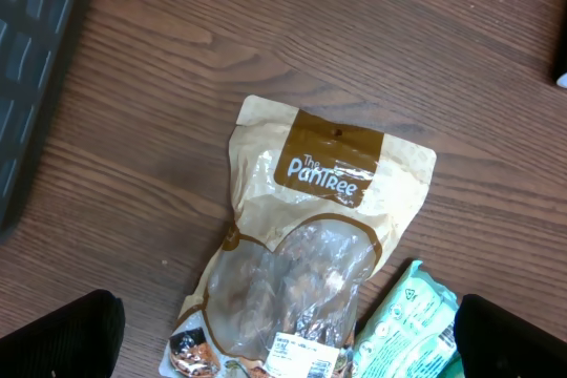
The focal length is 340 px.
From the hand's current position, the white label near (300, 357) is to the right.
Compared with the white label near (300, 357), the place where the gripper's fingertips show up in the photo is higher.
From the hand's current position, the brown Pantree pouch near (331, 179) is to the right.
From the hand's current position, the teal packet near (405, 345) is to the right.
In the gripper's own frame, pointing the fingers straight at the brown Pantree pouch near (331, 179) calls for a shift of 3.5 cm to the right and 3.1 cm down.
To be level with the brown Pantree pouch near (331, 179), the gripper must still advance 15.8 cm.
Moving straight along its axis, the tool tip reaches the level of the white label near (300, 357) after 9.9 cm.
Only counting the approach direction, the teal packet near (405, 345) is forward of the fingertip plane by 11.7 cm.
